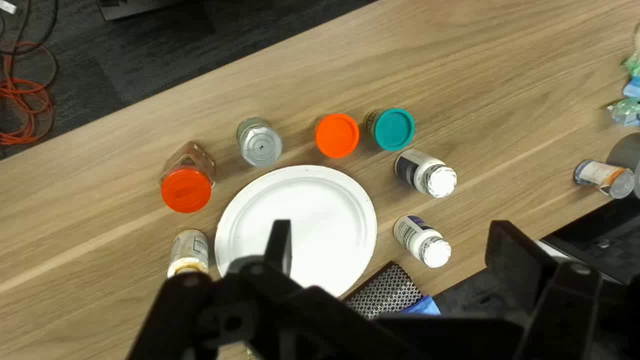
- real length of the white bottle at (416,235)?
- 3.5 inches.
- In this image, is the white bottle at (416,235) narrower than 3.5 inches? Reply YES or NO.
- YES.
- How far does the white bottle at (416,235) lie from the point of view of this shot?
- 19.4 inches.
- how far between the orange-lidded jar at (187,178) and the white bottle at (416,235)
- 12.0 inches.
